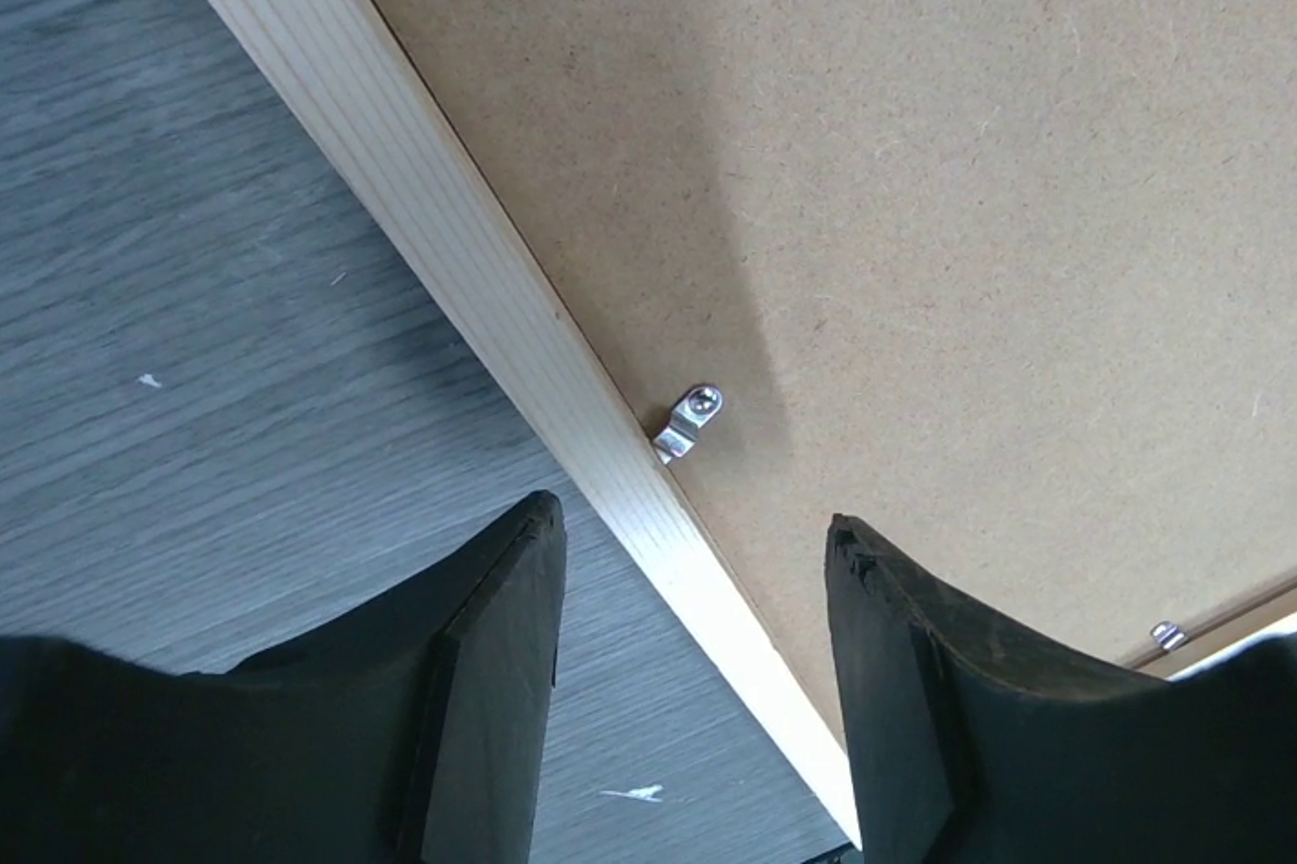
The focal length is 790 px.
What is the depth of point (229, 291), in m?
0.13
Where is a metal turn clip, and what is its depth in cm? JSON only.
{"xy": [691, 421], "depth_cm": 16.7}
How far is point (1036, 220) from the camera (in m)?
0.16
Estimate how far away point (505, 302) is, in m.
0.14
